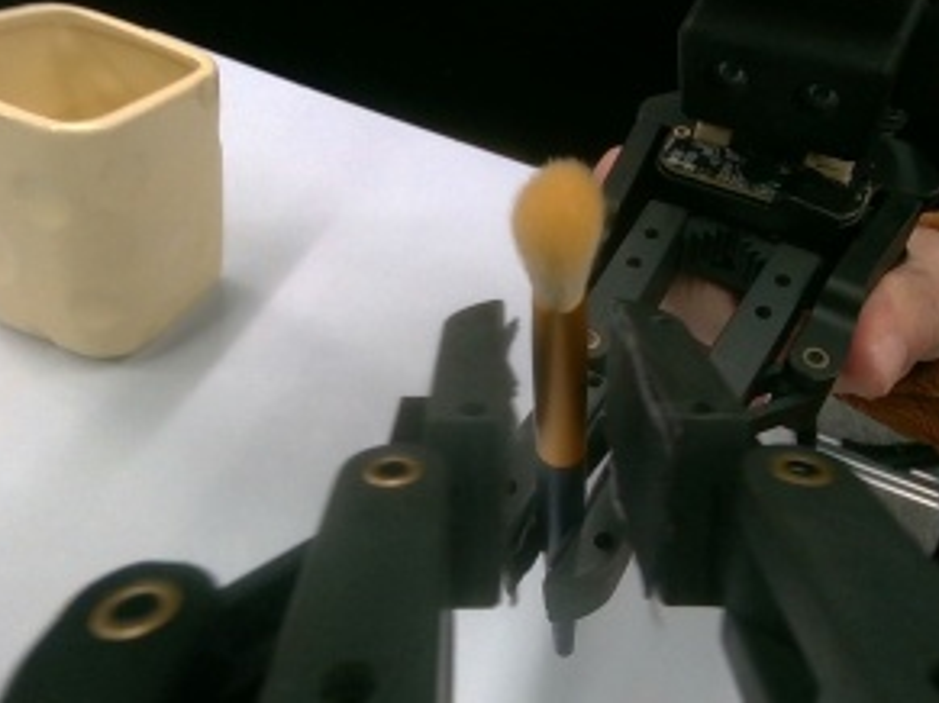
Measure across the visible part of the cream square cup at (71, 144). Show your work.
Physical span ~ 14.0 cm
Edges: (31, 3), (131, 353)
Apparent span = sqrt((131 - 31)**2 + (353 - 3)**2) = 364 px
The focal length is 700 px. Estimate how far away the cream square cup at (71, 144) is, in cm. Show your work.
Depth = focal length * physical span / apparent span = 700 * 14.0 / 364 = 26.9 cm
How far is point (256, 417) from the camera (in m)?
0.29
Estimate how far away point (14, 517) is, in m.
0.23
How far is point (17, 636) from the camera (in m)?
0.21
